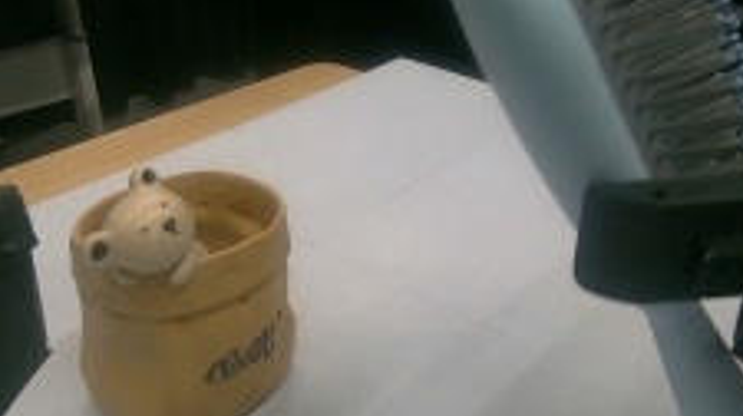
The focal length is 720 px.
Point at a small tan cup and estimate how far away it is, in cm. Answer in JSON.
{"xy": [193, 308], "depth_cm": 23.9}
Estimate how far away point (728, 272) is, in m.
0.12
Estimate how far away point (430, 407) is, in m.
0.29
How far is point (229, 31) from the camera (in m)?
2.43
